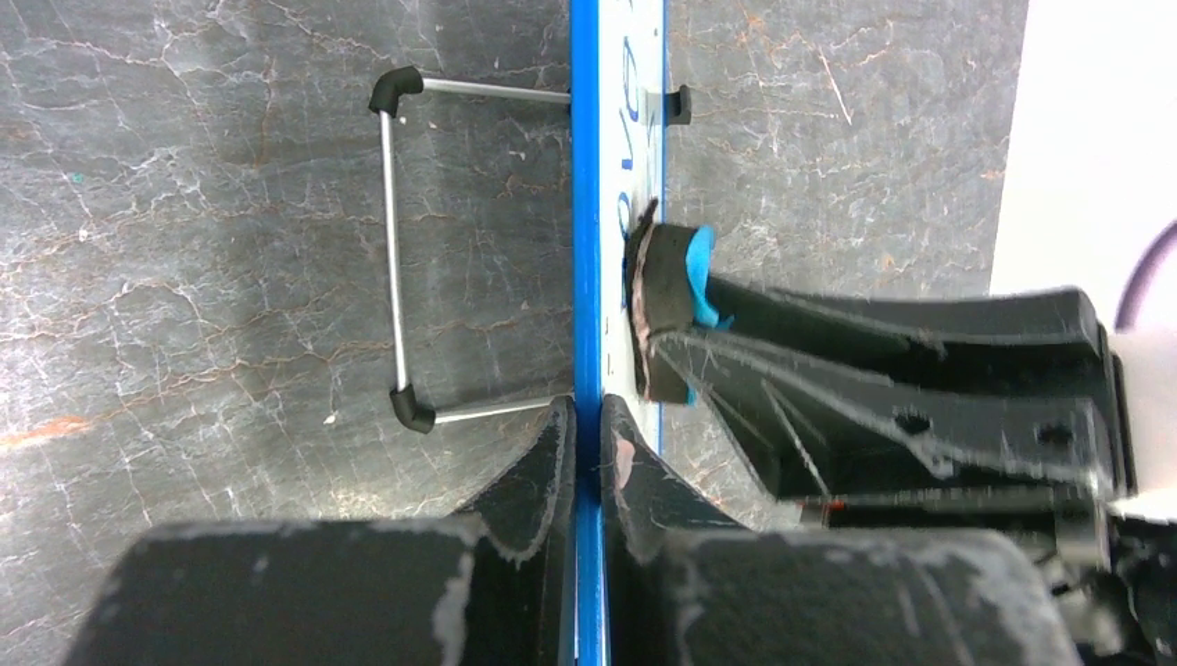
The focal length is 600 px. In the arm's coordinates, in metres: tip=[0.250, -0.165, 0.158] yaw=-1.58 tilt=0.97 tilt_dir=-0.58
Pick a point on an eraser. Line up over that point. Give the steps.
Eraser: pixel (673, 285)
Where the gripper would land: (384, 349)
Gap right in the image ≈ 0.041 m
Gap up in the image ≈ 0.029 m
Image right, in the arm's axes = (cos(yaw), sin(yaw)) = (cos(-1.58), sin(-1.58)) = (-0.009, -1.000)
Image up, in the arm's axes = (-sin(yaw), cos(yaw)) = (1.000, -0.009)
Move = gap right × image right + gap up × image up = 0.041 × (-0.009, -1.000) + 0.029 × (1.000, -0.009) = (0.029, -0.041) m
New position = tip + move = (0.250, -0.165) + (0.029, -0.041) = (0.279, -0.206) m
Length of the move = √(0.029² + (-0.041)²) = 0.050 m
Already lined up (within 0.02 m)? 0.050 ≥ 0.02, so no
